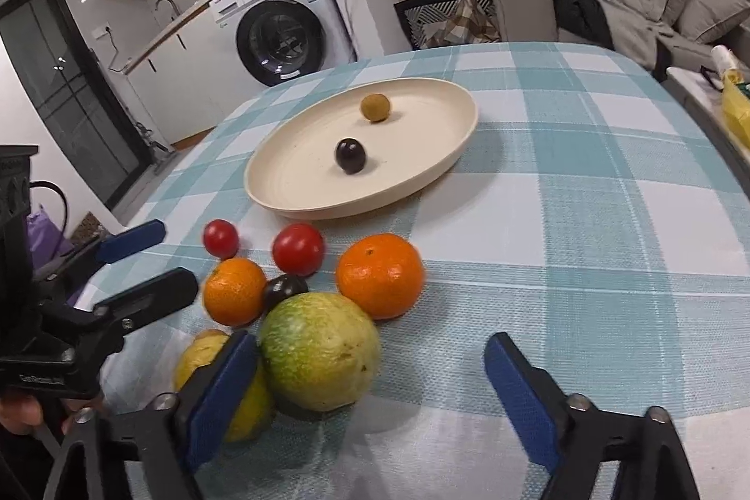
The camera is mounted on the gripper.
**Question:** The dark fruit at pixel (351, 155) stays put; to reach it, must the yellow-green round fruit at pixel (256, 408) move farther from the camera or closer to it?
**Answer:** farther

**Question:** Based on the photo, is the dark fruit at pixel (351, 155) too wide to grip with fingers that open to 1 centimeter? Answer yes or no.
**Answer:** yes

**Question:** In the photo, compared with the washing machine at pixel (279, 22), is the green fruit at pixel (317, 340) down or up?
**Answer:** down

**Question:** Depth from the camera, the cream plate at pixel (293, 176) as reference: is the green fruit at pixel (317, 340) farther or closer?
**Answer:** closer

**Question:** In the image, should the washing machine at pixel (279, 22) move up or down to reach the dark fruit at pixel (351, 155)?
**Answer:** down

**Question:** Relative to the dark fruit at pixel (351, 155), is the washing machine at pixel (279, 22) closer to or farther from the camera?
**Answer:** farther

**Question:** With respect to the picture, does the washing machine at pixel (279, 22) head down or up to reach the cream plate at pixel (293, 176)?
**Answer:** down

